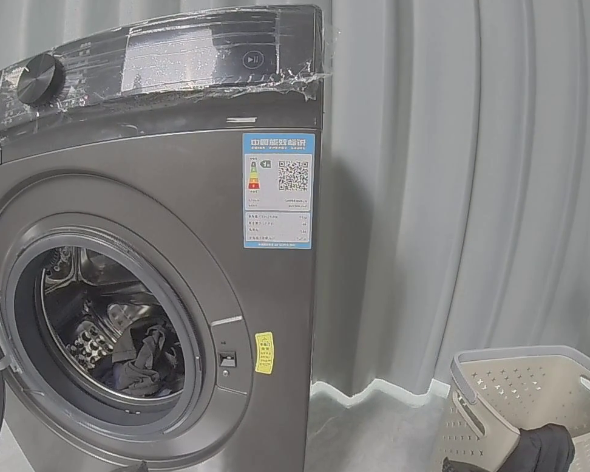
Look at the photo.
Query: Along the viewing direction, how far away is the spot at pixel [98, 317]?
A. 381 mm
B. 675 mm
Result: B
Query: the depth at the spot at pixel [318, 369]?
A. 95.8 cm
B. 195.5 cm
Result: A
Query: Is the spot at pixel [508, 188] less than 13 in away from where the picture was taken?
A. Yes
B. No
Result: B
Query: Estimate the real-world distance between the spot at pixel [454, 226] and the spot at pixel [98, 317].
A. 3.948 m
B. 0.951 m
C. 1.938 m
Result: B
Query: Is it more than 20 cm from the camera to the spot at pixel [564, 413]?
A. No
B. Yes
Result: B
